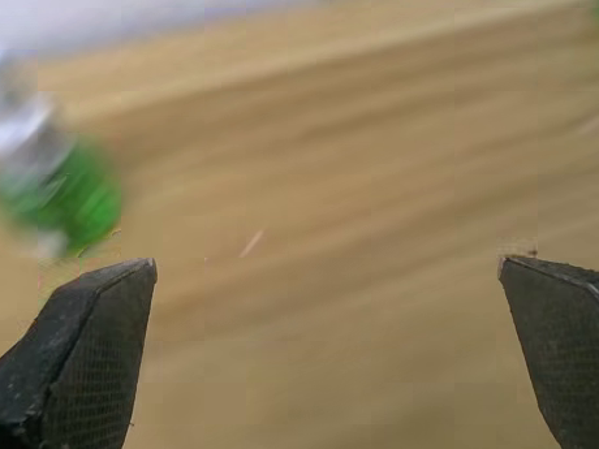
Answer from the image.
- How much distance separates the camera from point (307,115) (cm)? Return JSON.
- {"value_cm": 25.0}
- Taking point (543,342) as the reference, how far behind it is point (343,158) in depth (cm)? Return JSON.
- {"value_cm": 14.4}
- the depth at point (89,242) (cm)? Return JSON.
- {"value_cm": 20.1}
